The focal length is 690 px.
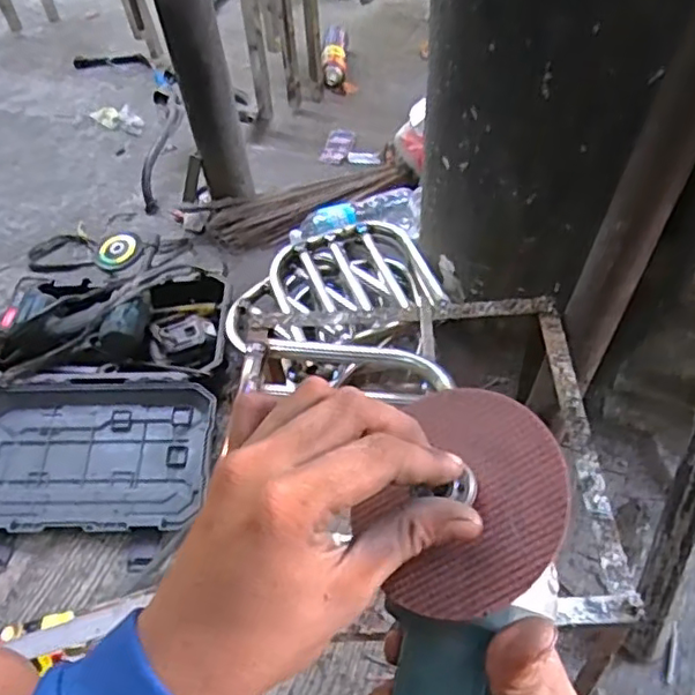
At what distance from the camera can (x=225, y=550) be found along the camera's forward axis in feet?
0.807

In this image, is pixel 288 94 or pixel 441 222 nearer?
pixel 441 222

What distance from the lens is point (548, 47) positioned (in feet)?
2.366

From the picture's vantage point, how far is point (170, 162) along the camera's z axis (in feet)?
4.841

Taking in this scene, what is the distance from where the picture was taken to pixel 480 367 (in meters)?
1.119

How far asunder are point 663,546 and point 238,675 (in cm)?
62.6

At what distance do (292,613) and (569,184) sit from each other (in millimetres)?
717

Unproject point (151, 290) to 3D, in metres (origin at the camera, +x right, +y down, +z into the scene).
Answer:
(-0.328, -0.096, 1.151)

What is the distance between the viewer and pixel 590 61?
718 mm

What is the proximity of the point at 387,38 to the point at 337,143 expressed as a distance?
0.532 metres

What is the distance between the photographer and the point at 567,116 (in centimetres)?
77.2

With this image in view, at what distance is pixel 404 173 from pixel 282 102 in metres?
0.409

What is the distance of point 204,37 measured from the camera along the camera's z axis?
3.521 ft

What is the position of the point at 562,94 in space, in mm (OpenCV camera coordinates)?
(237, -279, 755)

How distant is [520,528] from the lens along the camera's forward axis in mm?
293

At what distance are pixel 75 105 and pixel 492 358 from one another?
1.243 meters

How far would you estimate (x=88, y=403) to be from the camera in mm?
1075

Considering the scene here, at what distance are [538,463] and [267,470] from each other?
123 mm

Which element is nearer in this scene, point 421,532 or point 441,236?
point 421,532

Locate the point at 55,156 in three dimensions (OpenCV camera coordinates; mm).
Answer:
(-684, -449, 1610)

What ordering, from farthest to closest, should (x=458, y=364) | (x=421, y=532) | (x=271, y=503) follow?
(x=458, y=364) > (x=421, y=532) > (x=271, y=503)

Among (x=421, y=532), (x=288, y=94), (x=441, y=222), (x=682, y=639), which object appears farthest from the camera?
(x=288, y=94)

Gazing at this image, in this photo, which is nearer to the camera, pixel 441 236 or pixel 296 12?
pixel 441 236
